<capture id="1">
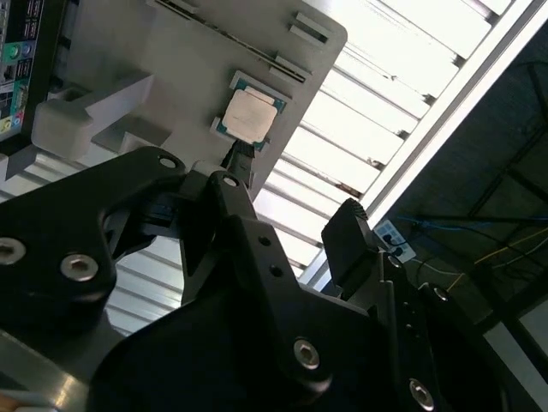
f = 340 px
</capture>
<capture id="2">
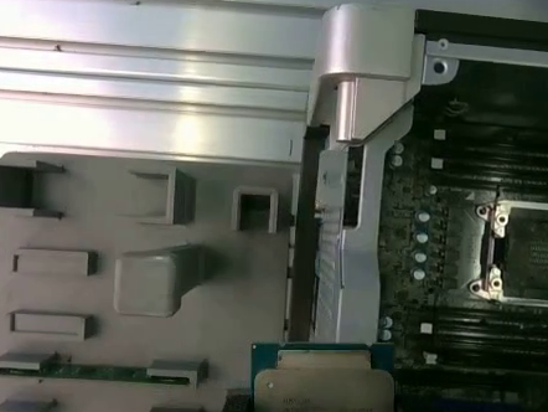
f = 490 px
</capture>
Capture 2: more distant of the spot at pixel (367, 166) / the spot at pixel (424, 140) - the spot at pixel (424, 140)
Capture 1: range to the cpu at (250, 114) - 12.4 in
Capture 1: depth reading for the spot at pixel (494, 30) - 11.5 in
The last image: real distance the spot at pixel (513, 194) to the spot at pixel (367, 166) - 7.4 in
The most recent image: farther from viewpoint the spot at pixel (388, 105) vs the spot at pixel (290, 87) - the spot at pixel (290, 87)
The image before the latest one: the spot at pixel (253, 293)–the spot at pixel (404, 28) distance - 12.0 in
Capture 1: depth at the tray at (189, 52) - 11.9 in
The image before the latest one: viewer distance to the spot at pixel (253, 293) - 2.9 in
